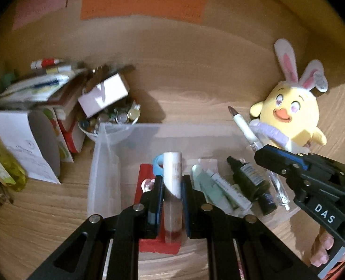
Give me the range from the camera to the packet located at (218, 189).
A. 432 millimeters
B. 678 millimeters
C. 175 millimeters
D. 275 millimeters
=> C.
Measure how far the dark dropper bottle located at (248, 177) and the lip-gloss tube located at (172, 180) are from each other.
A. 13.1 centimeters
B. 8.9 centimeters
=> A.
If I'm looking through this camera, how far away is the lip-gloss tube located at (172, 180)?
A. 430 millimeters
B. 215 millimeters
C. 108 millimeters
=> C.
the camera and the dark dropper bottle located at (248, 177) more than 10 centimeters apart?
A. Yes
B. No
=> A.
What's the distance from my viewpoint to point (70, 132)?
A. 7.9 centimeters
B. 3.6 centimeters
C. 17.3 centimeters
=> C.
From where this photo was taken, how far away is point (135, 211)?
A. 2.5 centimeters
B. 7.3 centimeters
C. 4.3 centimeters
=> B.
